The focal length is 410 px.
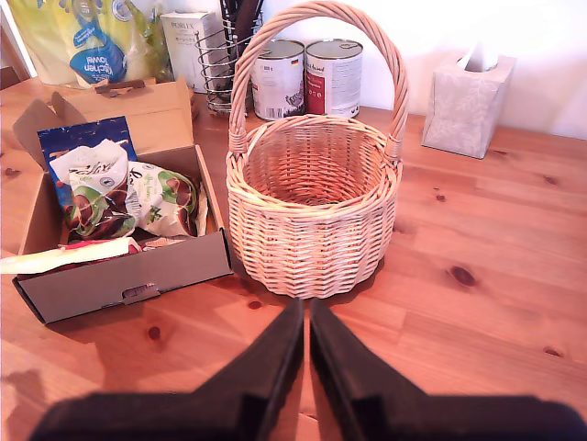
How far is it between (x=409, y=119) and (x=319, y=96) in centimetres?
17.0

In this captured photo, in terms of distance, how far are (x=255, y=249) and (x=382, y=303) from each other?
147mm

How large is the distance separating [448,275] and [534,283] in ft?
0.290

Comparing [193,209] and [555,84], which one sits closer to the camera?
[193,209]

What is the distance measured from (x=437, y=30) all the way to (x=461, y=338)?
1.686 ft

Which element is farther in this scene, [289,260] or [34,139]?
[34,139]

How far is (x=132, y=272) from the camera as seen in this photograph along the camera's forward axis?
16.28 inches

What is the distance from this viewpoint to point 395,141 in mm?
392

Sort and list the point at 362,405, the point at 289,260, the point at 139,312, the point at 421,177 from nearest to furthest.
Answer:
1. the point at 362,405
2. the point at 289,260
3. the point at 139,312
4. the point at 421,177

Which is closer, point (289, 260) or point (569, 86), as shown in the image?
point (289, 260)

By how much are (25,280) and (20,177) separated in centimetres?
34.1

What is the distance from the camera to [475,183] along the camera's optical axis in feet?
1.951

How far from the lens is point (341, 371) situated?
0.281 feet

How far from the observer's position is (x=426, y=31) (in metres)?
0.688

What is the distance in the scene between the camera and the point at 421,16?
0.678 metres

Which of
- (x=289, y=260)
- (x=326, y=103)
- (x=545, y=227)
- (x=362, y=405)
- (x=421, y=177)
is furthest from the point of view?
(x=326, y=103)

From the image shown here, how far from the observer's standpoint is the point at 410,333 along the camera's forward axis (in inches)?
15.80

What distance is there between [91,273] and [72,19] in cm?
59.7

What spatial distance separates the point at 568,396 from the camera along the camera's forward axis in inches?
13.74

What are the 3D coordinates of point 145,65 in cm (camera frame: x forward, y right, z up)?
(82.3, -30.4, 31.0)

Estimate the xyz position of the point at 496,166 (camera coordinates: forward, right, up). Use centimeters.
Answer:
(62.6, 29.6, 8.4)

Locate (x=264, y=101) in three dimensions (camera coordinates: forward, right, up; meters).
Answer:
(0.752, -0.063, 0.220)

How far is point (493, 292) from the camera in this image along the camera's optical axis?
17.27 inches
